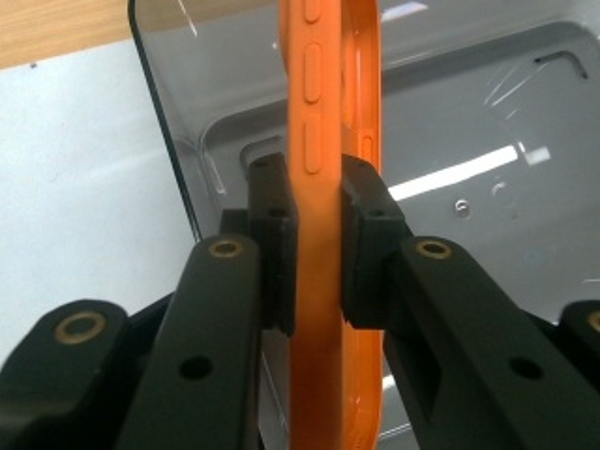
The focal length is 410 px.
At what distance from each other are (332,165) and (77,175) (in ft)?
0.487

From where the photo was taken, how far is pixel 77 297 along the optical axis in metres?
0.177

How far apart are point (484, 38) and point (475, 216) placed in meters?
0.099

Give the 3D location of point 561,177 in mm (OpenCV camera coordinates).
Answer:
(130, -24, 208)

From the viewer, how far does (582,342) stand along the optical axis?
0.063m

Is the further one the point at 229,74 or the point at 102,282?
the point at 229,74

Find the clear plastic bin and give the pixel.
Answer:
[482, 158]

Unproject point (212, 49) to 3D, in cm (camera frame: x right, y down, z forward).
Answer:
(-4.6, -9.2, 20.9)

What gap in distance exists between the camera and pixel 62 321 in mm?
62

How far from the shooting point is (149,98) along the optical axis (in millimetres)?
201

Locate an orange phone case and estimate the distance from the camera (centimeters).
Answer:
(329,141), 9.6 centimeters

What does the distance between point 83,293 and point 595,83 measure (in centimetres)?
27.8

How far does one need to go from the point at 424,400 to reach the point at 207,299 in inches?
1.65

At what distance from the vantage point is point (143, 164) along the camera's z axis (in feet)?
0.635

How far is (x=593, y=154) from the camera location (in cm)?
21.2

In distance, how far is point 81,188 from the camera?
18.8 centimetres

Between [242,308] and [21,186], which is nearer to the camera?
[242,308]

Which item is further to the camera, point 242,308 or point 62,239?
point 62,239

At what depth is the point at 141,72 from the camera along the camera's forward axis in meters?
0.204
